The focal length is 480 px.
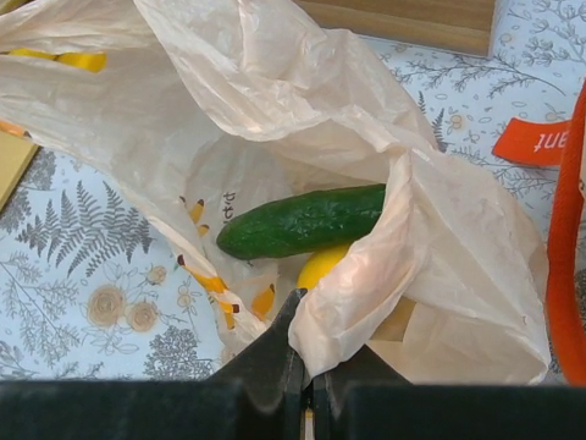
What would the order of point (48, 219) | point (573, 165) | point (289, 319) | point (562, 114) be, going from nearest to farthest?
point (289, 319)
point (573, 165)
point (562, 114)
point (48, 219)

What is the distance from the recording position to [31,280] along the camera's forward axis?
1.583ft

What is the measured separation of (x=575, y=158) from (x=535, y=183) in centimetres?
12.0

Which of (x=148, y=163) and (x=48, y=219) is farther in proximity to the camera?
(x=48, y=219)

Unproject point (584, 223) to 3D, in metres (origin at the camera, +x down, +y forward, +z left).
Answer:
(0.002, 0.365, -0.230)

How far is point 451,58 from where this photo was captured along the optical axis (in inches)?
17.37

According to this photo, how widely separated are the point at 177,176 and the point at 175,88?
60mm

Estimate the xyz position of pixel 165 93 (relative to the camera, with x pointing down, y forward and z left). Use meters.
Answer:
(-0.082, 0.320, 0.083)

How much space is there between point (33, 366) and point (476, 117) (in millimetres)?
464

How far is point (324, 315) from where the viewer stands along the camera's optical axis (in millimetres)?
100

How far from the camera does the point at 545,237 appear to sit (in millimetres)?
367

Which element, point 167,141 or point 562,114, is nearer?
point 167,141

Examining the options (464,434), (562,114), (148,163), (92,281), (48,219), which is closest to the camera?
(464,434)

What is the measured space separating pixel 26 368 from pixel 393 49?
460 millimetres

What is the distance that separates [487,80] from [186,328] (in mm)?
347

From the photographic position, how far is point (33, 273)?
0.48 meters

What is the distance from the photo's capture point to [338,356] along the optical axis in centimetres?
9.0

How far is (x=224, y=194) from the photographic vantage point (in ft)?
1.19

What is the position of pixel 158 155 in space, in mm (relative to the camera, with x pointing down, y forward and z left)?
(-44, 335, 92)

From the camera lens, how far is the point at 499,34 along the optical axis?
1.430 feet

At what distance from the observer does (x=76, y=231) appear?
0.49 meters

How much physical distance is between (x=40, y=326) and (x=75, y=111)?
25.3 cm
